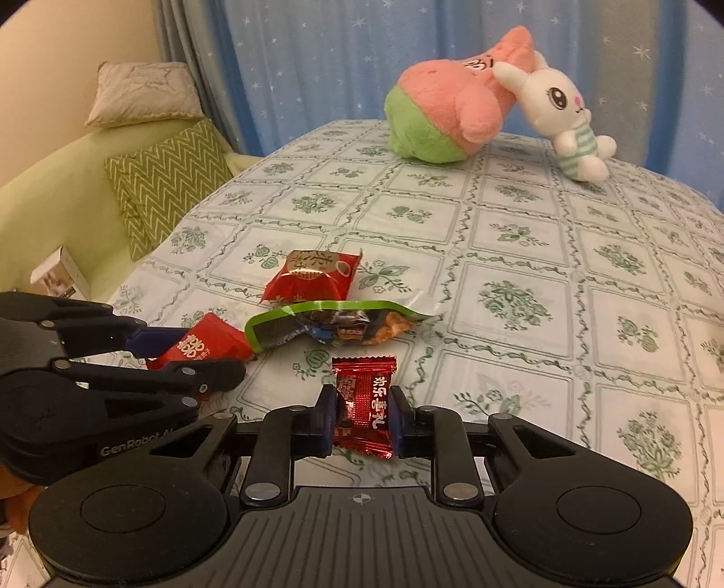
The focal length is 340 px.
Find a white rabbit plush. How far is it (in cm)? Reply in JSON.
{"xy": [551, 102], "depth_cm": 29.1}
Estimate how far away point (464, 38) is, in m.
0.555
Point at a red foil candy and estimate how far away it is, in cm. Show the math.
Pixel: (363, 378)
Edges: (364, 357), (364, 453)
Apparent size = 453 - 357 = 96 px
Actual size ~ 4.3 cm
Distance from the camera = focal length * actual size / apparent size = 340 * 4.3 / 96 = 15.2 cm
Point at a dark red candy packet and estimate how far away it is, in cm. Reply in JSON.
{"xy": [310, 274], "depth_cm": 21.6}
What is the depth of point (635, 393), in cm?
15.4
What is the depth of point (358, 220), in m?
0.302
